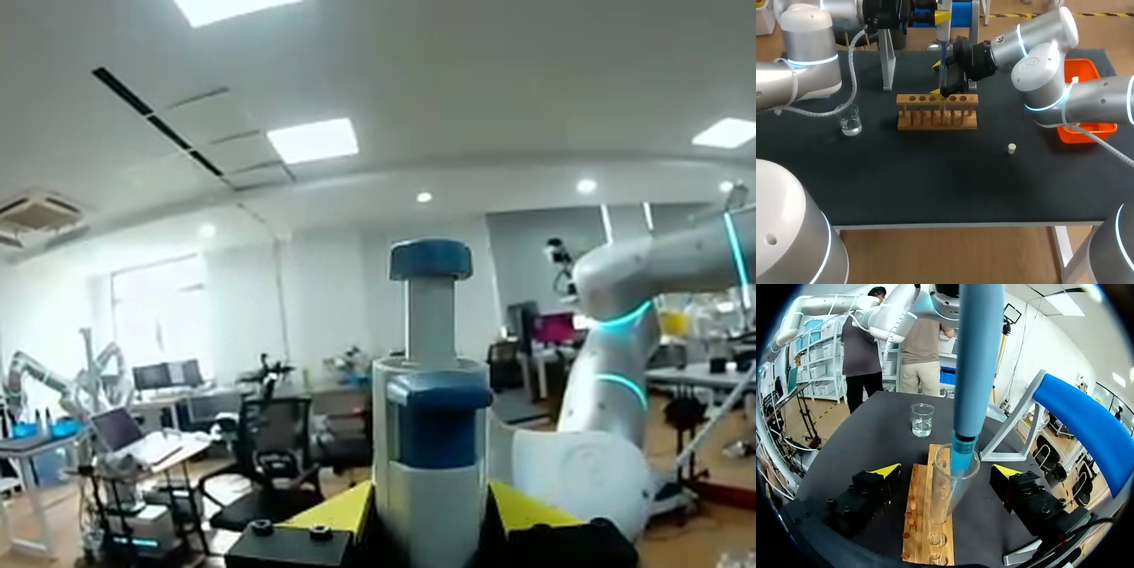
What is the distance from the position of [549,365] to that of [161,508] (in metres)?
4.17

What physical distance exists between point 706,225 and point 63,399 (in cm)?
292.2

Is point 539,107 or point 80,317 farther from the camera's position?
point 80,317

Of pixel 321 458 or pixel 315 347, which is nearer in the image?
pixel 321 458

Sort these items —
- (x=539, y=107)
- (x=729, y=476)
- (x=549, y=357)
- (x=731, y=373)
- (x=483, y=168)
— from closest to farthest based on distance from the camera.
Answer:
(x=731, y=373) < (x=729, y=476) < (x=539, y=107) < (x=483, y=168) < (x=549, y=357)

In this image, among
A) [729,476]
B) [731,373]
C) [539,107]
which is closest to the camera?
[731,373]

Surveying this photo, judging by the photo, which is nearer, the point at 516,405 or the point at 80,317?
the point at 516,405

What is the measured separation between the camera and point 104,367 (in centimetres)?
285.5

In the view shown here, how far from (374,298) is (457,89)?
2999mm

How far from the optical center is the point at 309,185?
12.754 ft

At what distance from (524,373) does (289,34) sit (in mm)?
4288

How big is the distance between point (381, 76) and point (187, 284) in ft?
13.19

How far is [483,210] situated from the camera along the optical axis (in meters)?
5.32

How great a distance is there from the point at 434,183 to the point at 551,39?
2181 mm

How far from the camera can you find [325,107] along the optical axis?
2.74 metres

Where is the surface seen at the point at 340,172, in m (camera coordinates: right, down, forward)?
(-0.347, -0.992, 3.894)

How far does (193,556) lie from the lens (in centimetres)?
208.7

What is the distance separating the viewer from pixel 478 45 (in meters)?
2.16

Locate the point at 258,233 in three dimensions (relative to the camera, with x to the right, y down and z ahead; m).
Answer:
(-1.406, -0.599, 5.090)

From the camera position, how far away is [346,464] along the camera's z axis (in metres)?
2.37

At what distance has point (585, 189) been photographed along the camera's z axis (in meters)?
4.67

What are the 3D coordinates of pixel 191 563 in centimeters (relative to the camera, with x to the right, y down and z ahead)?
(-111.2, 153.7, 200.6)

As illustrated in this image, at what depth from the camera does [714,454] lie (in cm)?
239.5
